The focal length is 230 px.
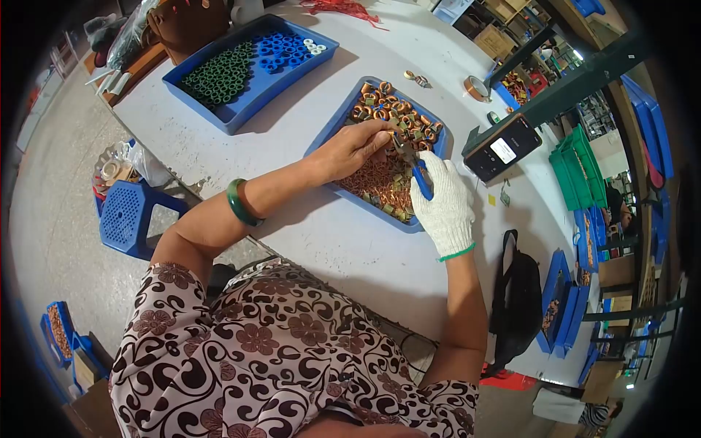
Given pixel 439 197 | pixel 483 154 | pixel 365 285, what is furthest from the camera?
pixel 483 154

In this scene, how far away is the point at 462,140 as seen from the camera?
0.58m

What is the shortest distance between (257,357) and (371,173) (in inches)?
12.22

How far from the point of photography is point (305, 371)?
0.561 ft

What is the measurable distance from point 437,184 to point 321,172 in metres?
0.15

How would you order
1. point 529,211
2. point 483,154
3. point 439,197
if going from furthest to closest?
point 529,211 → point 483,154 → point 439,197

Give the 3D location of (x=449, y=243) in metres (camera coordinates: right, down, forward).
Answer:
(0.134, 0.032, 0.287)

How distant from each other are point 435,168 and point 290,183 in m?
0.19

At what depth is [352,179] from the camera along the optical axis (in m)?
0.35

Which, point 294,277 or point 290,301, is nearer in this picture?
point 290,301

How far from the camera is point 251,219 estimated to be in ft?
0.87

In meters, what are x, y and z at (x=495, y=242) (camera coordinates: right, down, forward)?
(0.338, 0.052, 0.450)

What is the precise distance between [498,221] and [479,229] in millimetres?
82

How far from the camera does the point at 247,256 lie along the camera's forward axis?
969mm

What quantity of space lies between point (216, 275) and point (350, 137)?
19.92 inches

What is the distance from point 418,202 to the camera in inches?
11.98

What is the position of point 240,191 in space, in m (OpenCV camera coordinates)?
(-0.139, -0.036, 0.254)

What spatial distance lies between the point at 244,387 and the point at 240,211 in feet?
0.64

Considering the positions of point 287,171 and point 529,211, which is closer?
point 287,171

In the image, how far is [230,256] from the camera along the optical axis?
3.107ft

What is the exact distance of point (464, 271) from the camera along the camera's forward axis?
0.29 meters

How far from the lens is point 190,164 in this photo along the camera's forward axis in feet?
0.94

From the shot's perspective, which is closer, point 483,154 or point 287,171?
point 287,171
